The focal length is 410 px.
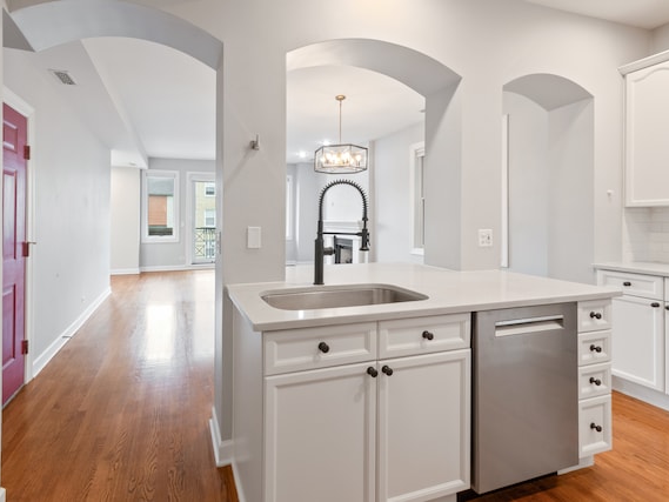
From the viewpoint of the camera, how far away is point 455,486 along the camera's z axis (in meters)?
1.66

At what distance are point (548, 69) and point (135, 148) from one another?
6.37 meters

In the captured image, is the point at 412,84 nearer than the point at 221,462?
No

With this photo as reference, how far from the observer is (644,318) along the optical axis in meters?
2.80

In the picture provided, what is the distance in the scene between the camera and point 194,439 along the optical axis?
234cm

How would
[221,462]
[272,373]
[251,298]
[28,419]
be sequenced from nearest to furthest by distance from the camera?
[272,373] → [251,298] → [221,462] → [28,419]

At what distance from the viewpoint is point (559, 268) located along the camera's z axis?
3398 mm

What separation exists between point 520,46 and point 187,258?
8681 mm

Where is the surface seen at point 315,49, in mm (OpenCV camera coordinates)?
(-109, -1144, 2304)

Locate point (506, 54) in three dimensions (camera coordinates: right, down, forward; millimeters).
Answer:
(1144, -1312, 2739)

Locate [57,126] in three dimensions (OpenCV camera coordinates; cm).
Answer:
(-267, -120, 384)

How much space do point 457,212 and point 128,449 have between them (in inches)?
94.0

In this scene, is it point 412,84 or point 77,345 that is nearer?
point 412,84

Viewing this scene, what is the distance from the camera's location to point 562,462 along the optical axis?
1.89 meters

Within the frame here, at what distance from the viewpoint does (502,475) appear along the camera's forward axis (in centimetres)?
175

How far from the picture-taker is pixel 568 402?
6.17ft

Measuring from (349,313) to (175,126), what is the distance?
5.94 meters

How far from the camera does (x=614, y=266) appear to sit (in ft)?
9.78

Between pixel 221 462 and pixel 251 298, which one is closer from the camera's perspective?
pixel 251 298

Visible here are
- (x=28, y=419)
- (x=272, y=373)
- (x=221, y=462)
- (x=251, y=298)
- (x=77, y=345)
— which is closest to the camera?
(x=272, y=373)

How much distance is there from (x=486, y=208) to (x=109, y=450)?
265cm

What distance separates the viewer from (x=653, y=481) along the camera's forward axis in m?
1.99

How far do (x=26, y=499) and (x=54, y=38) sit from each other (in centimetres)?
230
